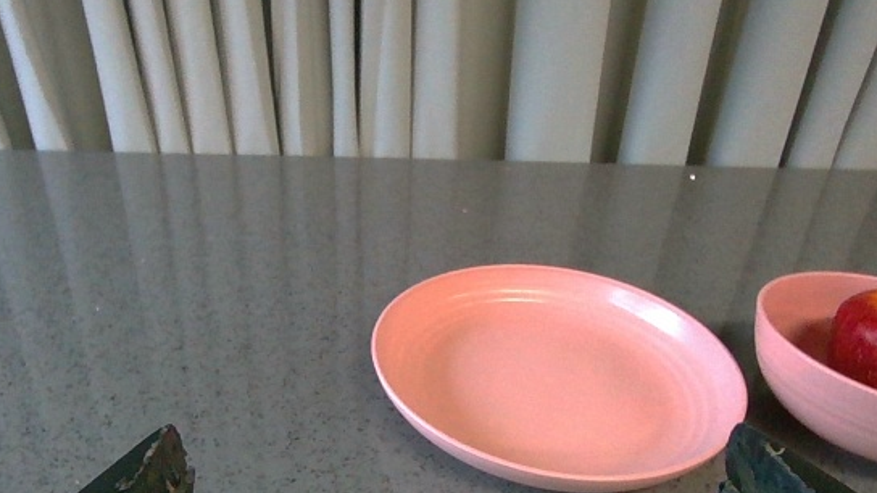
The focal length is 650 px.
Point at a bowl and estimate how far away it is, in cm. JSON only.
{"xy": [814, 389], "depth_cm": 28.9}
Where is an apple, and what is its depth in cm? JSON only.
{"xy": [871, 340], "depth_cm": 31.4}
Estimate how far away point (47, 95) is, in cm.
70.5
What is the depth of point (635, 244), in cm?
54.0
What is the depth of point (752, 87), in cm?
68.1
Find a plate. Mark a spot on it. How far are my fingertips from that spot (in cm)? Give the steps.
Where the fingertips would meet: at (443, 434), depth ≈ 10.2 cm
Plate: at (556, 374), depth ≈ 36.6 cm
Forward = object depth - fingertip depth = 36.6 - 10.2 = 26.4 cm
Right of the fingertips ≈ 8.8 cm
Down from the fingertips ≈ 2.2 cm
Straight-line distance = √(forward² + right² + down²) = √(26.4² + 8.8² + 2.2²) = 27.9 cm
